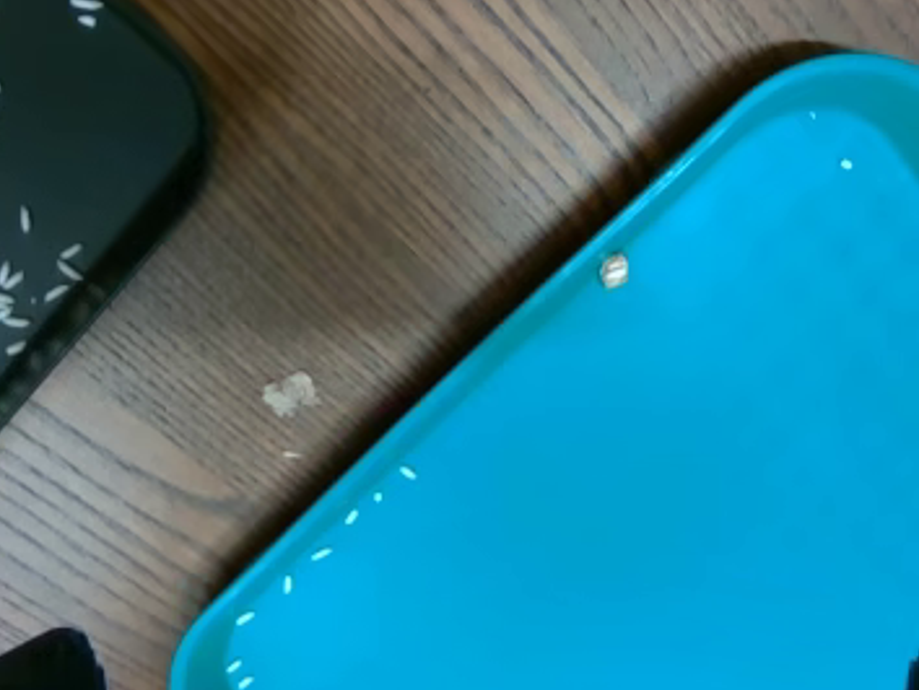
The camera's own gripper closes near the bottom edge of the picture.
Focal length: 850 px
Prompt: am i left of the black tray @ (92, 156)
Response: No.

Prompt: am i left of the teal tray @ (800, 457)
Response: Yes.

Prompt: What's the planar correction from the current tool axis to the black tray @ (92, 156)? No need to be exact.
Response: Left: 10 centimeters / up: 3 centimeters.

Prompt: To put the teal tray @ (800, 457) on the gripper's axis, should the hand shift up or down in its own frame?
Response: Down.

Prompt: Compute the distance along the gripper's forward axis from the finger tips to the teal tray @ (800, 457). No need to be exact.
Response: 17 centimeters.

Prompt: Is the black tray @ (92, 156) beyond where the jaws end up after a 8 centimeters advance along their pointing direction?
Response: Yes.

